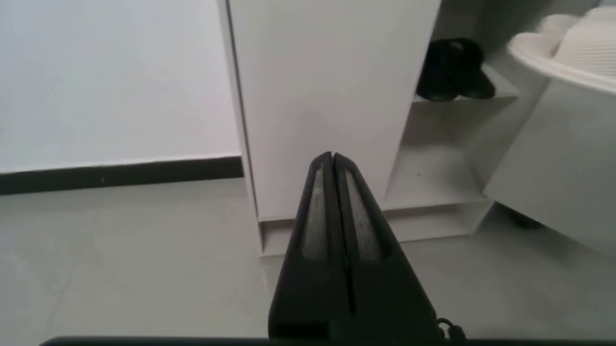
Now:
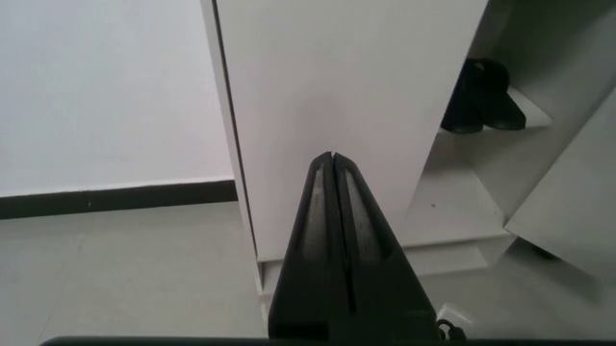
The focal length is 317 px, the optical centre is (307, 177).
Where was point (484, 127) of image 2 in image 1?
[458, 96]
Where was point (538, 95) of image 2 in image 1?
[508, 70]
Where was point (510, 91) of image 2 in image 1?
[483, 67]
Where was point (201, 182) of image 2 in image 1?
[206, 158]
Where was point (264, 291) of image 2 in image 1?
[264, 253]
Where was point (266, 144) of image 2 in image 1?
[267, 103]
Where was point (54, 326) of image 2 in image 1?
[76, 284]
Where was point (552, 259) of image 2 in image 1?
[529, 226]
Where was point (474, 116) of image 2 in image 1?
[449, 86]
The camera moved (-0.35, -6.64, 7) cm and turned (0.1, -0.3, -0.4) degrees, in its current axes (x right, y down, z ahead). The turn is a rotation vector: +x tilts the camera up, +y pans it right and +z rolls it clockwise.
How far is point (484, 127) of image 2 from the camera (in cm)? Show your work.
Match in image 1: (458, 96)
Lens distortion: small
With the camera's turn undone = (458, 96) rotated by (-0.1, 0.3, 0.4) degrees = (461, 97)
Disparity in y = 97 - 127 = -30 px
Pixels from centre = 97 - 177 = -80 px
Depth = (focal length * move down - pixels from centre * move ahead) / disparity = (317 * (-6.64) - (-80) * 7) / (-30) = (-2104.88 - (-560)) / (-30) = -1544.88 / (-30) = 51.5 cm
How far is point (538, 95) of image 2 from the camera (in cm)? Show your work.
Match in image 1: (508, 70)
Lens distortion: small
With the camera's turn undone = (508, 70) rotated by (-0.1, 0.3, 0.4) degrees = (511, 72)
Disparity in x = 511 - 538 = -27 px
Pixels from centre = 511 - 307 = 204 px
Depth = (focal length * move right - pixels from centre * move ahead) / disparity = (317 * (-0.35) - 204 * 7) / (-27) = (-110.95 - 1428) / (-27) = -1538.95 / (-27) = 57.0 cm
